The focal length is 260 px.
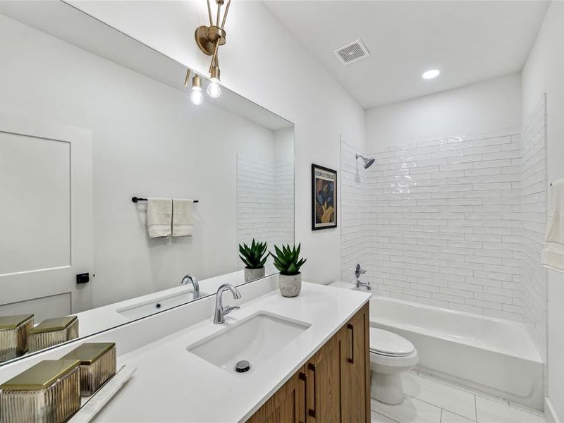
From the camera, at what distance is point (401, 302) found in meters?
2.80

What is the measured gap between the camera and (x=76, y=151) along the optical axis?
0.89 metres

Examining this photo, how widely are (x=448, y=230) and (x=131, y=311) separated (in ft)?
9.93

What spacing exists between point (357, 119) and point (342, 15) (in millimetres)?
1461

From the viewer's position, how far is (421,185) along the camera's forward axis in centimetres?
294

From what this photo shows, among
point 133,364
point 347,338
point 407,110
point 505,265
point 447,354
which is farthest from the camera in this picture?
point 407,110

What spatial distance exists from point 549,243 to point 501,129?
1924 millimetres

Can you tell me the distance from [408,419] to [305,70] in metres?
2.76

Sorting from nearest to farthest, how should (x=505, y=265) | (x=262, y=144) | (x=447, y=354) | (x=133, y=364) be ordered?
(x=133, y=364), (x=262, y=144), (x=447, y=354), (x=505, y=265)

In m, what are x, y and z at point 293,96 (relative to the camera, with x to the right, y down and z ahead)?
(0.10, -0.90, 2.00)

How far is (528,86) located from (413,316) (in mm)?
2410

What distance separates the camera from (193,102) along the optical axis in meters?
1.27

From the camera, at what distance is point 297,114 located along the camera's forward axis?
6.63ft

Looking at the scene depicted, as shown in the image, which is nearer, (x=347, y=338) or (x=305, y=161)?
(x=347, y=338)

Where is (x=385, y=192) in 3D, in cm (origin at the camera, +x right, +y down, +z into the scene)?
(132, -25, 318)

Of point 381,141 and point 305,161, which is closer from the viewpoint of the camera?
point 305,161

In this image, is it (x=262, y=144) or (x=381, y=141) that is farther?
(x=381, y=141)

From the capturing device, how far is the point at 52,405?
58 centimetres

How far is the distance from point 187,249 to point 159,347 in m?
0.42

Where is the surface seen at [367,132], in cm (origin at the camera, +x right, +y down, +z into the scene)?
(114, -104, 333)

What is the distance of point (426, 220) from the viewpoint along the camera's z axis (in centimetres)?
291

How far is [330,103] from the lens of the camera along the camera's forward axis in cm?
254

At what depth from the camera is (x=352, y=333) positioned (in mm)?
1353
